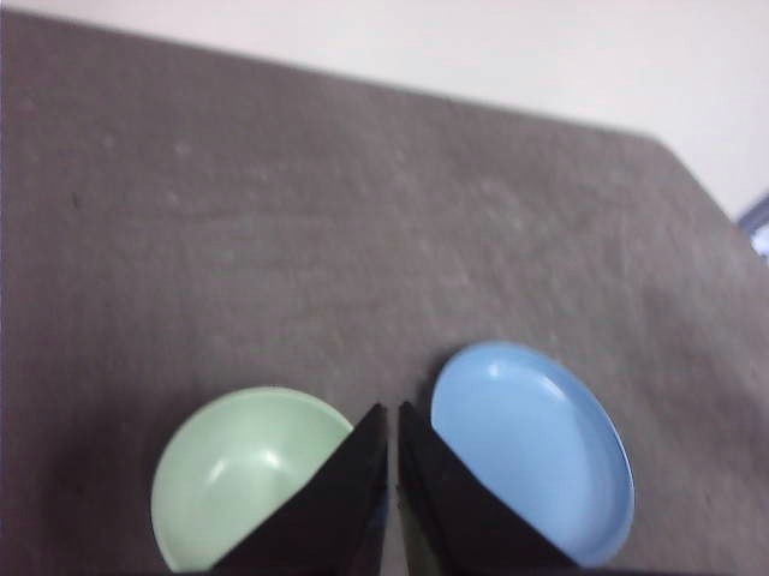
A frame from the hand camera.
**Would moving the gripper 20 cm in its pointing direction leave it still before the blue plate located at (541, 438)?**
yes

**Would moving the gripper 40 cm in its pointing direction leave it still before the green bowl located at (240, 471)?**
no

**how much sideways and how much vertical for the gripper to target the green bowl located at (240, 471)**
10.6 cm to the left and 18.0 cm down, roughly.

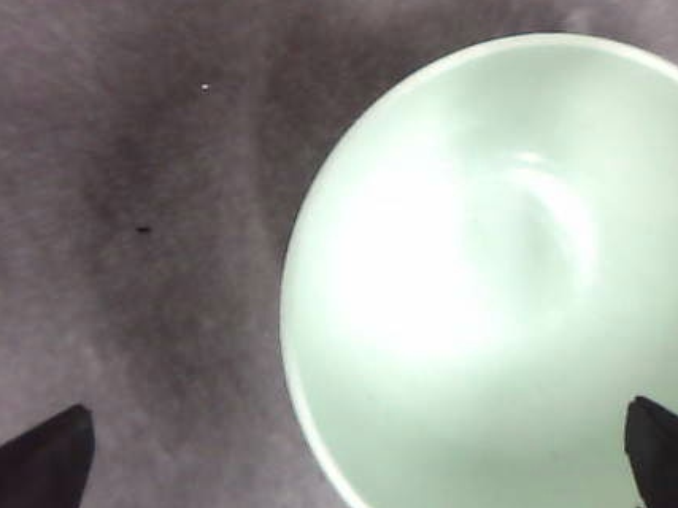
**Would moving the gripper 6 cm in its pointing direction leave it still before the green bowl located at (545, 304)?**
yes

